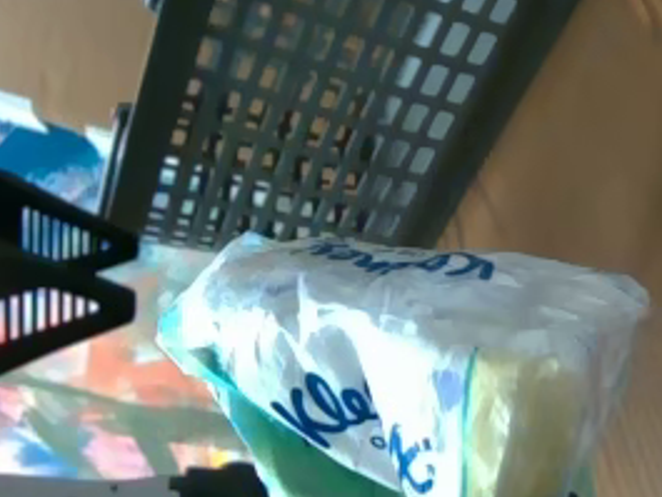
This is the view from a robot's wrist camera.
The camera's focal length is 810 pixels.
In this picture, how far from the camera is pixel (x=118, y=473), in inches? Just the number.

56.9

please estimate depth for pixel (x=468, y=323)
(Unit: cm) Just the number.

8.6

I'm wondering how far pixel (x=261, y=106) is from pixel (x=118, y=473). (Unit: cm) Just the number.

99.9

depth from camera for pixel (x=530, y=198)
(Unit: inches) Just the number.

22.3

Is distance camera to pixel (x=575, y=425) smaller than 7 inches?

Yes.

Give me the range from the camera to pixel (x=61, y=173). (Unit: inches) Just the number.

43.0

